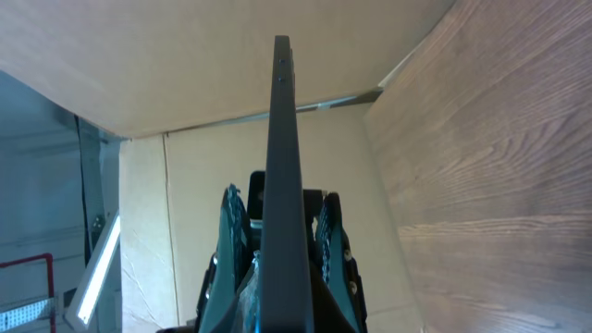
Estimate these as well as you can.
**Question:** Does the photo show a grey-blue wall?
**Answer:** yes

**Question:** distance camera the surface at [421, 303]
No need to be exact.
**Answer:** 34 in

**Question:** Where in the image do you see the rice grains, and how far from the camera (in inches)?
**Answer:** I can't spot any rice grains.

**Question:** Find the depth of the surface at [370, 28]. No need to be exact.
**Answer:** 22 in

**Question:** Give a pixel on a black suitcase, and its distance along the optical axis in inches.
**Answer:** I can't find the black suitcase in this picture.

**Question:** Could you estimate how far the lit strip lamp @ [100, 269] is from the camera? No need to be exact.
**Answer:** 85 in

